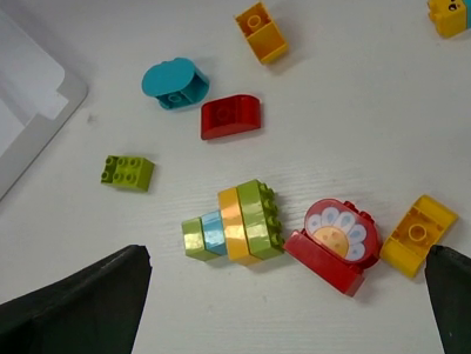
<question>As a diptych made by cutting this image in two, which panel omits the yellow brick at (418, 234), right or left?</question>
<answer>left</answer>
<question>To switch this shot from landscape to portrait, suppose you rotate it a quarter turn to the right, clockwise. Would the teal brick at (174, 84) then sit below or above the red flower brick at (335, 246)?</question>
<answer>above</answer>
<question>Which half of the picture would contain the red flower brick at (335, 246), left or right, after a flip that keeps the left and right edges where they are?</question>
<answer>right</answer>
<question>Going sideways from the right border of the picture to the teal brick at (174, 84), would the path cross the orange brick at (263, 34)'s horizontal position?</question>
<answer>yes</answer>
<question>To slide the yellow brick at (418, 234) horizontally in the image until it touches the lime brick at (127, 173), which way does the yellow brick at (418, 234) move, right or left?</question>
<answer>left</answer>
